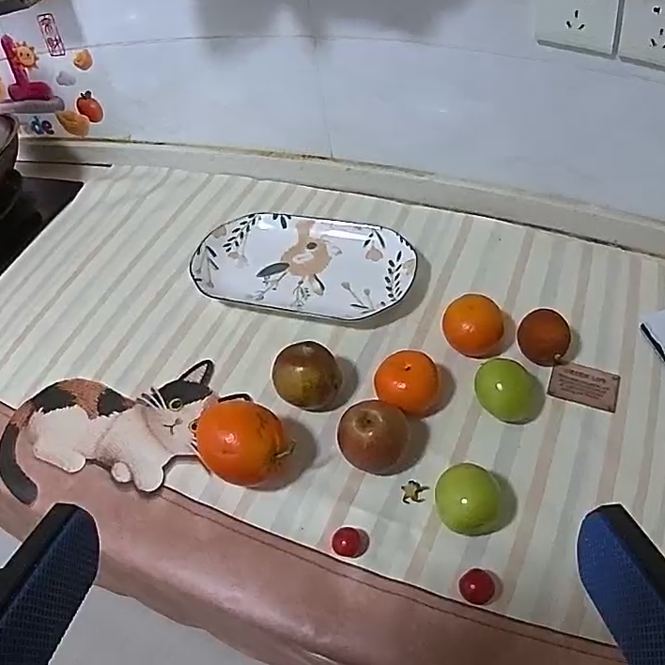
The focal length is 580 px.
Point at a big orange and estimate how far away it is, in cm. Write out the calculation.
Position in the image: (244, 444)
Endpoints: (200, 414), (278, 467)
Apparent size = sqrt((278 - 200)**2 + (467 - 414)**2) = 94 px
Physical size ~ 8.2 cm
Distance from the camera = focal length * physical size / apparent size = 580 * 8.2 / 94 = 50.6 cm
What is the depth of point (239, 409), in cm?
48.9
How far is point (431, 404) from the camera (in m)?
0.526
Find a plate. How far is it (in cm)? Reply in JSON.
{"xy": [275, 262], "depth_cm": 69.0}
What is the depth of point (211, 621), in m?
0.502
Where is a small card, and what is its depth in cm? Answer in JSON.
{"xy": [583, 385], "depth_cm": 54.1}
